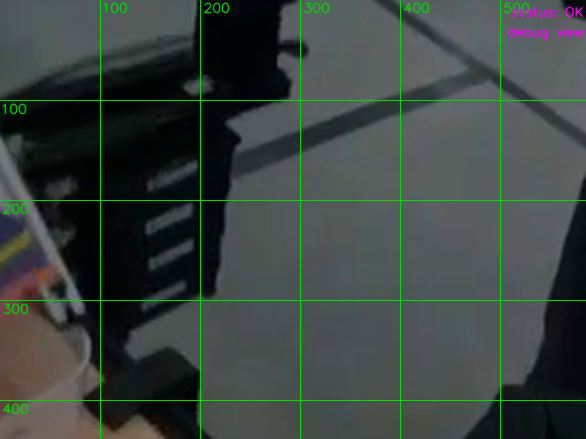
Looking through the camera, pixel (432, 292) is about 1.8 m away.
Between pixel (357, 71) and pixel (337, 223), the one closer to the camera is pixel (337, 223).
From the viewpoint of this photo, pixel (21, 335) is 0.5 m away.
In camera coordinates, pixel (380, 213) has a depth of 2.0 m.
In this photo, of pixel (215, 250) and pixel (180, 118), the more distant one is pixel (215, 250).
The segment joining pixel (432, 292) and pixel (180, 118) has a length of 1.2 m.
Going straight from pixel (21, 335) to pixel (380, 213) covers 1.5 m.
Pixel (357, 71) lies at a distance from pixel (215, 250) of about 1.8 m.
